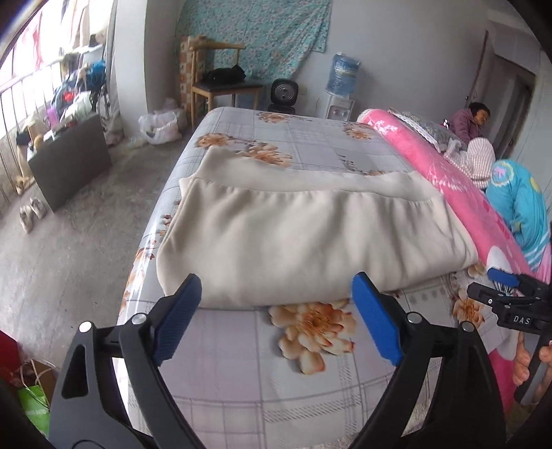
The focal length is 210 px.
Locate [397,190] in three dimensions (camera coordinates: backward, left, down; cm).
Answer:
(-33.8, -21.8, -5.5)

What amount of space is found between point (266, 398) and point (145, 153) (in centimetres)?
154.9

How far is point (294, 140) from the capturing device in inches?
19.72

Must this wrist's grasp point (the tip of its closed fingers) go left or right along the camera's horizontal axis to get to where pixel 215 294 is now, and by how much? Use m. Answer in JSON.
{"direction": "left", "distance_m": 0.058}

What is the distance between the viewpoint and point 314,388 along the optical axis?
15.4 cm

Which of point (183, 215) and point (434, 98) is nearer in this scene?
point (183, 215)

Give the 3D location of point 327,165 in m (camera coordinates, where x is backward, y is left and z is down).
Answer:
(-0.436, -0.107, -0.117)

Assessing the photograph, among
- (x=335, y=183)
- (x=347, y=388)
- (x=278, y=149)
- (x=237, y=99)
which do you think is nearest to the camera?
(x=347, y=388)

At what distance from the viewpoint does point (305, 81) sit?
1.696 meters

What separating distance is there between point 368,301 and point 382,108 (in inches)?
96.25

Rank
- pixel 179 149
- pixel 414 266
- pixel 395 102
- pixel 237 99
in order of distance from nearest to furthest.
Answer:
pixel 414 266 → pixel 179 149 → pixel 237 99 → pixel 395 102

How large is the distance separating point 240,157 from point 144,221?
77.0 cm

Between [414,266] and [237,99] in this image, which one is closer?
[414,266]

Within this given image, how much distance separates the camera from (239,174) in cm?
29.7

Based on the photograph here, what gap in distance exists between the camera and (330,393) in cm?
15.0

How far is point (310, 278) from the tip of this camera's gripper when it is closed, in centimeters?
8.1

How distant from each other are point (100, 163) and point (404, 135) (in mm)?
1655

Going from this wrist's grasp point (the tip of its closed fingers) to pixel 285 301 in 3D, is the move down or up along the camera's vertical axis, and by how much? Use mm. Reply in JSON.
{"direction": "down", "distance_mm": 45}

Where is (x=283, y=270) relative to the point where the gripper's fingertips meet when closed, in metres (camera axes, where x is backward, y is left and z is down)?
(-0.073, -0.006, 0.014)

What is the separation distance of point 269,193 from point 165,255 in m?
0.154

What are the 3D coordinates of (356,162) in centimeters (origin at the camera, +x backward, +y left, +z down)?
(-47.2, -19.1, -13.9)

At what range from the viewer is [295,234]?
23.5cm

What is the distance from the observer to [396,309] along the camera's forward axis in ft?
0.241

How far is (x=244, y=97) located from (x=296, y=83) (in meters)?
0.472

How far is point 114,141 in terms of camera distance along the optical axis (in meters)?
1.267

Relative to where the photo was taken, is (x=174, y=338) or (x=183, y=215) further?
(x=183, y=215)

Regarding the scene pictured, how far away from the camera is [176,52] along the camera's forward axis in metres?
1.242
